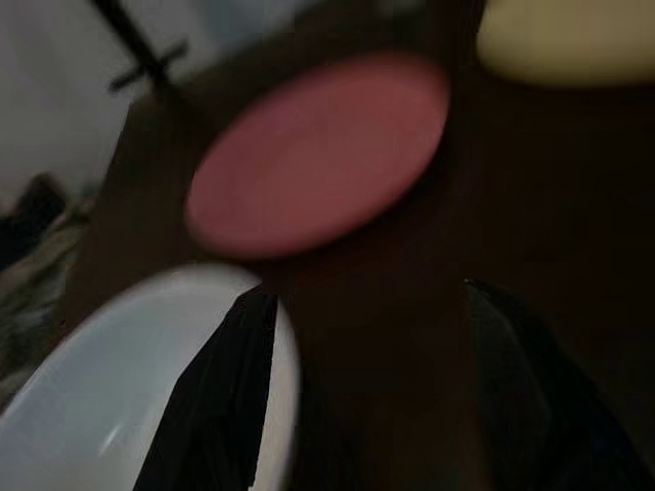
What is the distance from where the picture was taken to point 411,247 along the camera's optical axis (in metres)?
0.215

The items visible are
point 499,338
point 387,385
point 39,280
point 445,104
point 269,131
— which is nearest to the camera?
point 499,338

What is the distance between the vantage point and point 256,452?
0.077 meters

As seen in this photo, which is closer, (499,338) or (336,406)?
(499,338)

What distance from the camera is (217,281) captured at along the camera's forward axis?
0.197 meters

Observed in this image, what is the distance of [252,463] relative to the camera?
0.076 meters

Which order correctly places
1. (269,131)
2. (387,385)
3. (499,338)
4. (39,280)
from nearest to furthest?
(499,338), (387,385), (269,131), (39,280)

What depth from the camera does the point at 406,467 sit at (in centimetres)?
14.8

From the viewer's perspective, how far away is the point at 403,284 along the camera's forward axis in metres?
0.203

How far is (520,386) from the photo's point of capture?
0.250ft

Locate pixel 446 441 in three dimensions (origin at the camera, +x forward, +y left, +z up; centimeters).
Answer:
(14.9, -4.3, -7.3)

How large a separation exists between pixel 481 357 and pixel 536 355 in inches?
0.63

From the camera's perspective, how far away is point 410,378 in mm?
170

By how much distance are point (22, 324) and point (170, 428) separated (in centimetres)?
97.1

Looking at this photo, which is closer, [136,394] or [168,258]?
[136,394]

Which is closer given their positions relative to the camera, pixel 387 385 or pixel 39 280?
pixel 387 385

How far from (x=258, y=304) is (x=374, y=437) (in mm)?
102

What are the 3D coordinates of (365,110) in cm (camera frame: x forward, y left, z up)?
(32.1, -2.9, 9.9)

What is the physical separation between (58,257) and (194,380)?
1.029 metres

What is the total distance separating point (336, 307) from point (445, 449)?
0.084 meters

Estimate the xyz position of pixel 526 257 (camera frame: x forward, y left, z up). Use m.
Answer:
(0.186, -0.089, -0.008)

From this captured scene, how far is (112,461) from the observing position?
7.51 inches

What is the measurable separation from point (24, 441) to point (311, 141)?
25.4 cm
